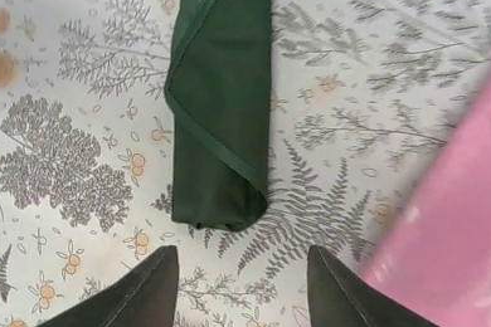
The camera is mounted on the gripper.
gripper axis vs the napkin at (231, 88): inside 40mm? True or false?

False

